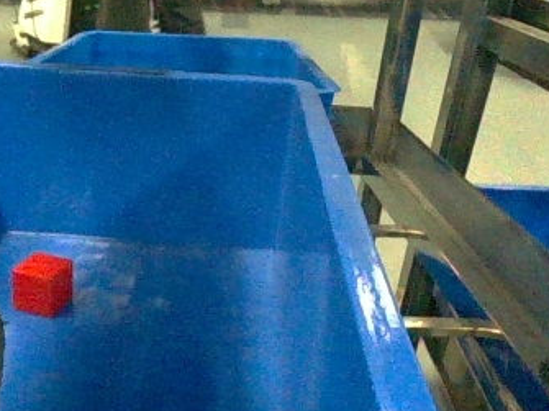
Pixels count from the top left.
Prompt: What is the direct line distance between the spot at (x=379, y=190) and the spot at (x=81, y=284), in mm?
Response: They're about 577 mm apart.

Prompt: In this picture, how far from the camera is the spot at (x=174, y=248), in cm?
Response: It's 64.1 cm away.

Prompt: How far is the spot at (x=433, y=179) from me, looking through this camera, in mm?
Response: About 901 mm from the camera.

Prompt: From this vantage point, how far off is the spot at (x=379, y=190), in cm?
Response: Its depth is about 103.1 cm.

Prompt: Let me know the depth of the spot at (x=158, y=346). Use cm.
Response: The camera is 50.0 cm from the spot at (x=158, y=346).

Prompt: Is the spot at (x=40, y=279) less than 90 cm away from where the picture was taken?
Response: Yes

